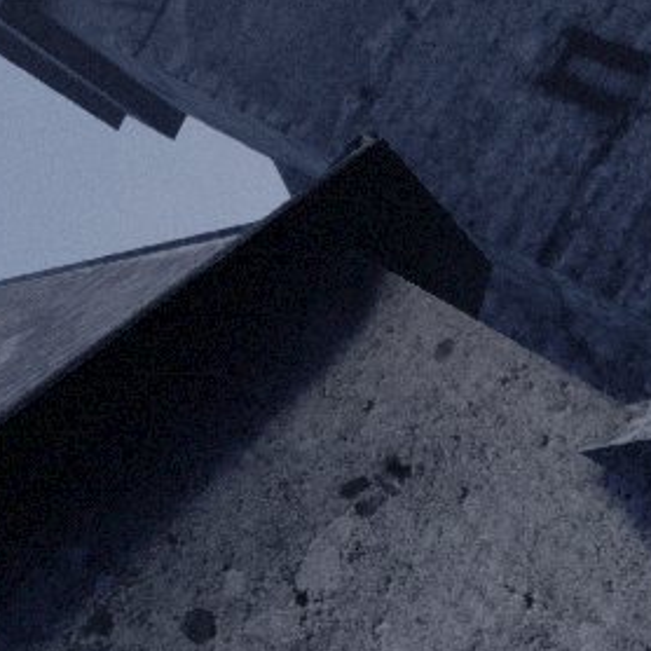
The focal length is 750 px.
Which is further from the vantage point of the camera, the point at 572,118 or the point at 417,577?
the point at 572,118

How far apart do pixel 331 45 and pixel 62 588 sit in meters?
6.22

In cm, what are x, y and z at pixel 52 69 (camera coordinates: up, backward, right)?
(400, -1215, -429)

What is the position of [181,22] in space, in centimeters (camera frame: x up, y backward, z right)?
(343, -878, -164)

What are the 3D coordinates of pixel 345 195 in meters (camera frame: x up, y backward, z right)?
(0.83, -4.90, 0.13)

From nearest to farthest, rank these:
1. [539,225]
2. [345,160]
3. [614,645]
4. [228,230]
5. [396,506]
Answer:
[614,645]
[396,506]
[345,160]
[228,230]
[539,225]

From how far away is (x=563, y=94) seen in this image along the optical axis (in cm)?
689

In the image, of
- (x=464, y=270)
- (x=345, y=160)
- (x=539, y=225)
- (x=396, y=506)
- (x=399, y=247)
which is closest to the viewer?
(x=396, y=506)

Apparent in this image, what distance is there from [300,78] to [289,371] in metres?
4.66

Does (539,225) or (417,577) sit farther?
(539,225)

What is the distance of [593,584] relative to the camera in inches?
138

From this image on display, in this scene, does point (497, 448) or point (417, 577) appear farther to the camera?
point (497, 448)

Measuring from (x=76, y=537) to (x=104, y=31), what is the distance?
24.0 feet

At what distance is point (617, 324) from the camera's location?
7.69 metres

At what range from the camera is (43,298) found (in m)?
6.48

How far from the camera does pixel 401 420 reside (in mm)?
4124

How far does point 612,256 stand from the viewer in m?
6.50

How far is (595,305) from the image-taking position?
7.26 meters

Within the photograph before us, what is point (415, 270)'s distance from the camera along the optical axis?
21.8 ft

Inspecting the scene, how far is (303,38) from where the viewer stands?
8092mm

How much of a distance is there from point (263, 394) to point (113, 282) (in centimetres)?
223

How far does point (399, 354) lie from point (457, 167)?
10.9 feet

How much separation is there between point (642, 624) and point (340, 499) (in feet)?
5.05
